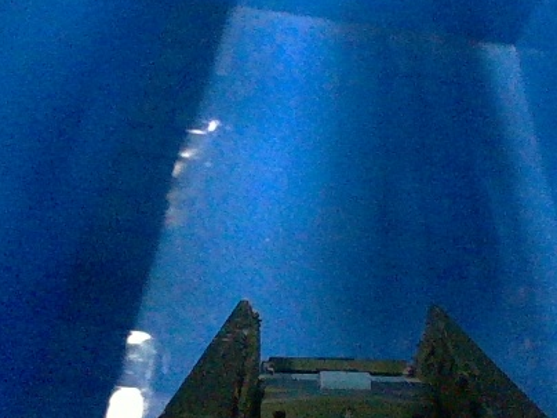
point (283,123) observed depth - 41 cm.
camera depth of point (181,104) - 41 cm.
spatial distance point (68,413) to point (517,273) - 28 cm.
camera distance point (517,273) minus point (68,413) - 7 cm.
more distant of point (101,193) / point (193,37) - Point (193,37).
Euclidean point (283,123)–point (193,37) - 12 cm.
